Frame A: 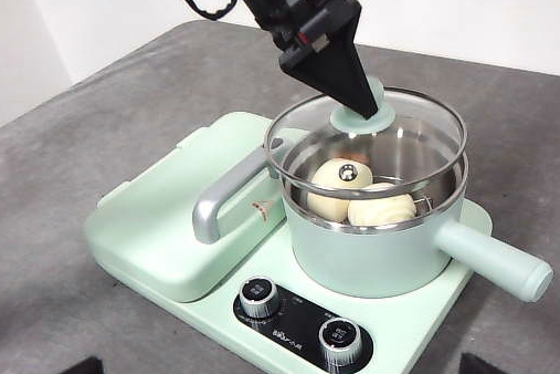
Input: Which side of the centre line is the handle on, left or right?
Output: right
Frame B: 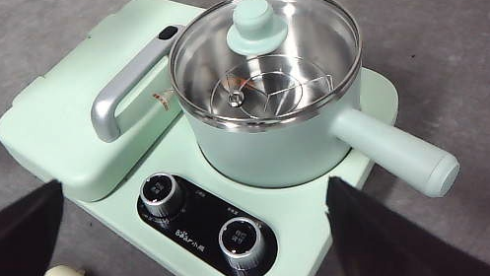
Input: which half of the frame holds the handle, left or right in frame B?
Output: left
